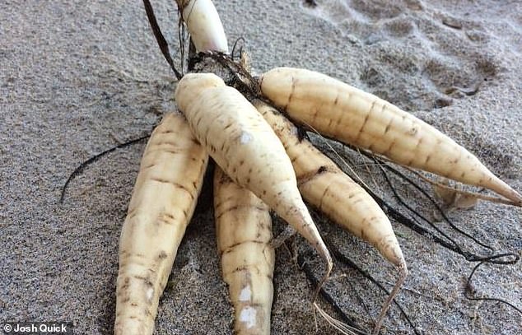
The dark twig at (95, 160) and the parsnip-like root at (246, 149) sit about 12 centimeters from each other.
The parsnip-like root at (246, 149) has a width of 3 centimeters.
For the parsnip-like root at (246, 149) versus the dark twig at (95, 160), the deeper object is the dark twig.
